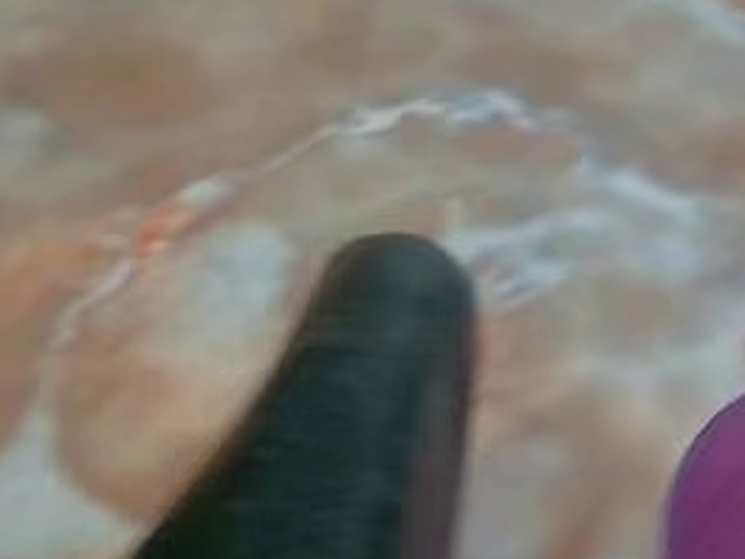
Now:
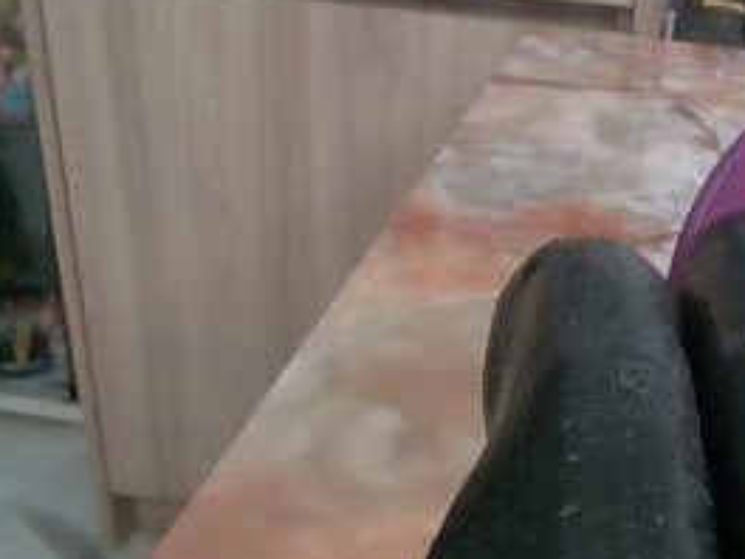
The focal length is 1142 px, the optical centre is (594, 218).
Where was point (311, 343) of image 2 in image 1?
out of view
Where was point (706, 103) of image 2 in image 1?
out of view
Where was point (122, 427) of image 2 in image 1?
out of view
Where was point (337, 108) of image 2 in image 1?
out of view
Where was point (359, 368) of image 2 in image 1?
out of view
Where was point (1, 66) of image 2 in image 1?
out of view
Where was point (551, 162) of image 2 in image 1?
out of view
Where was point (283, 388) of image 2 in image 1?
out of view
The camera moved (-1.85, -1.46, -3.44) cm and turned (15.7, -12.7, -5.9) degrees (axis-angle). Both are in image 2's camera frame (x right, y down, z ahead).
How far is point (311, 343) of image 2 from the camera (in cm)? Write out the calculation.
Match in image 1: out of view, so can't triangulate
Estimated depth ≈ 42.8 cm
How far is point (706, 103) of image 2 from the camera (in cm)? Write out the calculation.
Match in image 1: out of view, so can't triangulate
Estimated depth ≈ 73.6 cm
